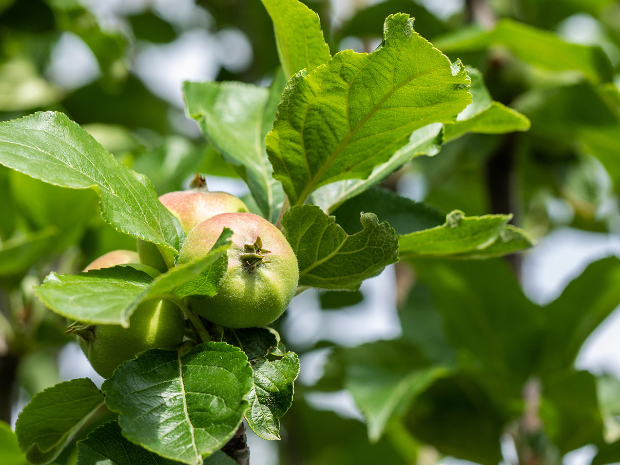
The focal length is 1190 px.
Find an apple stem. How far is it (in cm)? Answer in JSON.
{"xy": [191, 318], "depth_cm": 36.6}
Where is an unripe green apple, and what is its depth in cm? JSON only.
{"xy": [140, 331], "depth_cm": 35.4}
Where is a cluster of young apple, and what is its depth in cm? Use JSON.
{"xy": [236, 290], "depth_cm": 35.0}
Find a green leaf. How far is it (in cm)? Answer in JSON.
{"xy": [77, 170], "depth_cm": 34.4}
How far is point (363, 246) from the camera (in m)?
0.37
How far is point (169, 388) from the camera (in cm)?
34.5
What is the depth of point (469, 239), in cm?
40.1
